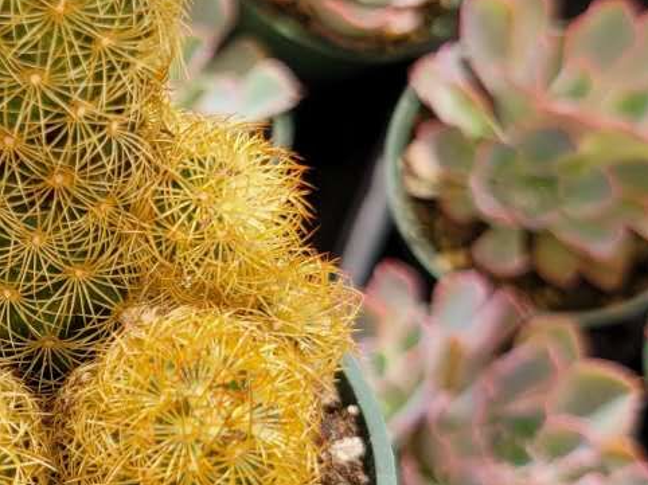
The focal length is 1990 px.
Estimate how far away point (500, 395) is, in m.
0.52
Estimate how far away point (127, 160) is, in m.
0.36
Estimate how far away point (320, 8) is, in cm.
58.2
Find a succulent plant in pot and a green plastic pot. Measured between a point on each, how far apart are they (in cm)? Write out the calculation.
Succulent plant in pot: at (566, 147), depth ≈ 54.6 cm
Green plastic pot: at (440, 268), depth ≈ 55.8 cm
Gap across the image ≈ 4.7 cm
Depth gap = 55.8 − 54.6 = 1.2 cm
Distance = √(gap across the image² + depth gap²) = √(4.7² + 1.2²) = 4.9 cm
